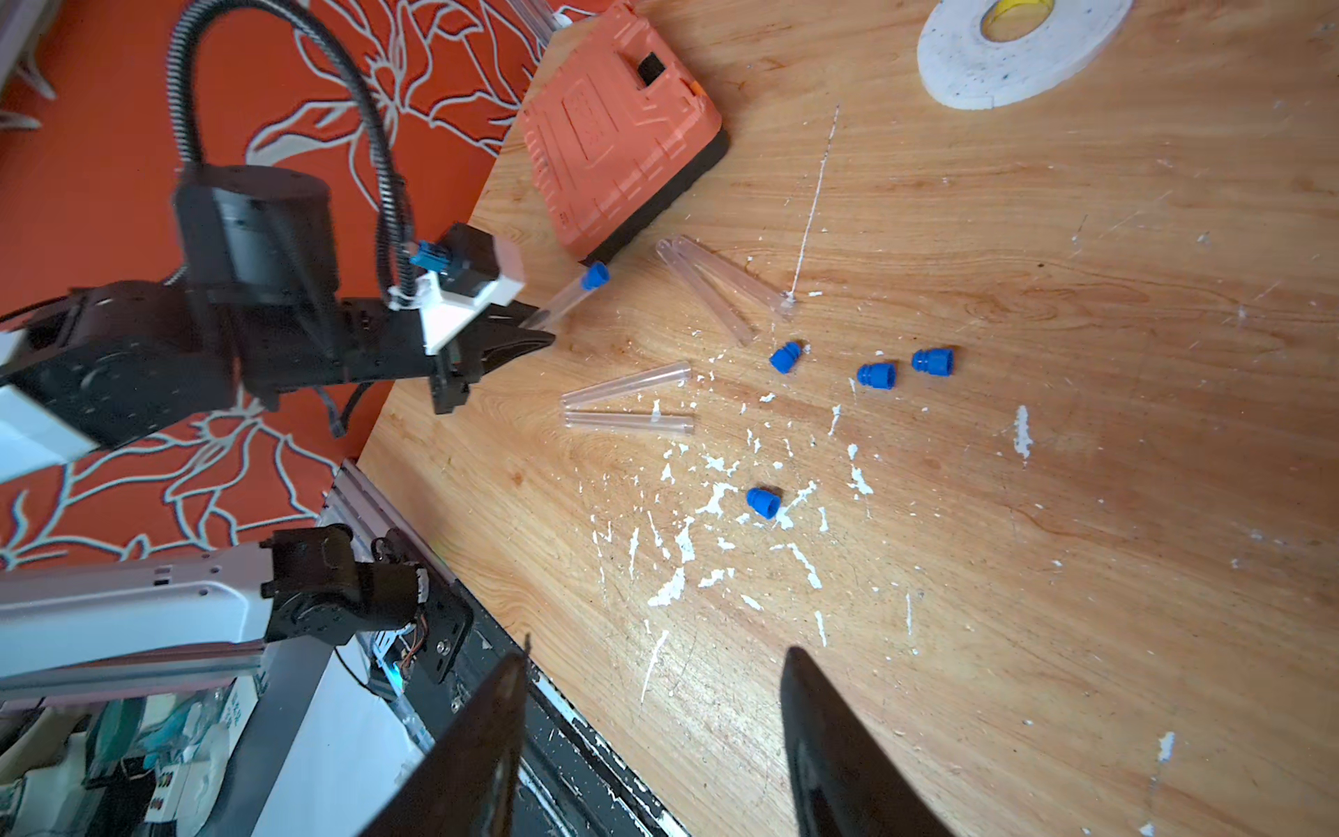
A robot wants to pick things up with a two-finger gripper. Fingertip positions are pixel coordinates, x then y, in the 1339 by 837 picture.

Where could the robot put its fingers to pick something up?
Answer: [[753, 528], [776, 478]]

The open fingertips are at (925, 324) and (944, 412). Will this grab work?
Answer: Yes

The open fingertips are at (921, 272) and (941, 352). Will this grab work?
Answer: No

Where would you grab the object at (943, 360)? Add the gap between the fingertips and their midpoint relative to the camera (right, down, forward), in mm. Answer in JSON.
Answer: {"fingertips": [[935, 339], [935, 395]], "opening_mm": 36, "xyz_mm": [178, -24, 298]}

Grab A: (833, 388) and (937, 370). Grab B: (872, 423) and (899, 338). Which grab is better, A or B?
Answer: B

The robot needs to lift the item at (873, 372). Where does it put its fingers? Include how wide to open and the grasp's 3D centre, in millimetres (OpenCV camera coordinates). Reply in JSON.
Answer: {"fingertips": [[868, 407], [887, 351]], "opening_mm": 38, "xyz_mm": [150, -18, 316]}

